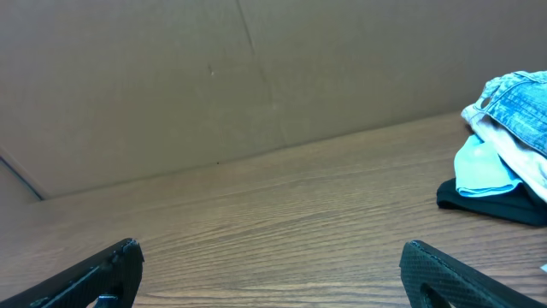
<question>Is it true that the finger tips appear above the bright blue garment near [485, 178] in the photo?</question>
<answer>no</answer>
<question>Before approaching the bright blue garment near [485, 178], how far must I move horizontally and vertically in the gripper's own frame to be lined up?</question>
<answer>0.247m to the right and 0.088m down</answer>
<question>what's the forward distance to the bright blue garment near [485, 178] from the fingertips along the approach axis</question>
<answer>around 0.208m</answer>
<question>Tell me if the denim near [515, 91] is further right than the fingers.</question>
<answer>yes</answer>
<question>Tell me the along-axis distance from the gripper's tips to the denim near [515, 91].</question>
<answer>around 0.284m</answer>
